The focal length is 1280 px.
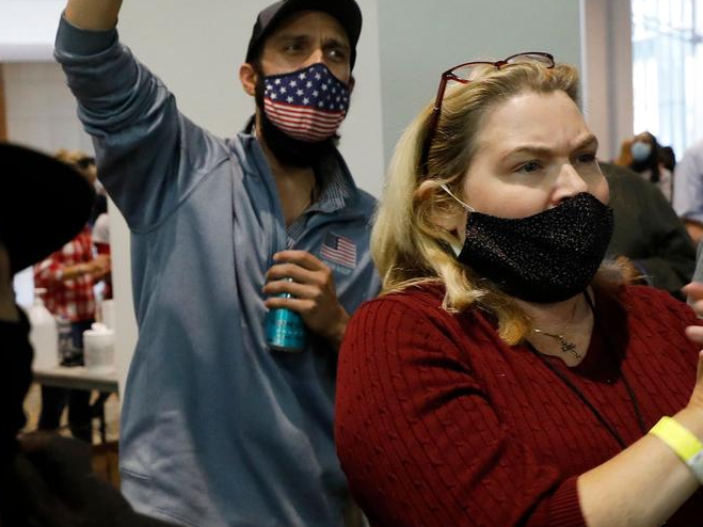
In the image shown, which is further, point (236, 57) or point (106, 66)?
point (236, 57)

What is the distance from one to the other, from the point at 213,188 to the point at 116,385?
2.63 meters

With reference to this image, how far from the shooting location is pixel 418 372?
1.78m

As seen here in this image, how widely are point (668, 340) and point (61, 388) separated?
5481 millimetres

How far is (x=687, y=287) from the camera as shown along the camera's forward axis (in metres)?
1.75

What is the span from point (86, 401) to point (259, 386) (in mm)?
5069

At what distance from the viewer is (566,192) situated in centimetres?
197

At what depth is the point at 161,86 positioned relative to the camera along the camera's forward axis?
253 cm

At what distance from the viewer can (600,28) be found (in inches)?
597

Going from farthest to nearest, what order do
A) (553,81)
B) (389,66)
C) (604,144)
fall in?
(604,144) → (389,66) → (553,81)

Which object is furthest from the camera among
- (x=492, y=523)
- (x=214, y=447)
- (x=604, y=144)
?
(x=604, y=144)

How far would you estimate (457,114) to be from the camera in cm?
204

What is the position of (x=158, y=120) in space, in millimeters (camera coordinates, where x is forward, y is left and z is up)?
(2488, 378, 282)

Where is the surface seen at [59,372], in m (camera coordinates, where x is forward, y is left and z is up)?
(5.45, 1.26, -0.47)

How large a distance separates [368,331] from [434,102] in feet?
1.43

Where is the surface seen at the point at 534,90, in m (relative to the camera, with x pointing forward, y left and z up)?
(2.04, -0.28, 0.27)

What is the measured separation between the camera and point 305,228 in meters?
2.65

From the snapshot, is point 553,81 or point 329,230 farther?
point 329,230

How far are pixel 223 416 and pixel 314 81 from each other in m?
0.71

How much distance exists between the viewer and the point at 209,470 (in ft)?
8.23

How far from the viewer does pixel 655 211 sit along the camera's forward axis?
13.6 ft

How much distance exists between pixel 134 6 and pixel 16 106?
2077 centimetres

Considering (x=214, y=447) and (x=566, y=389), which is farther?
(x=214, y=447)
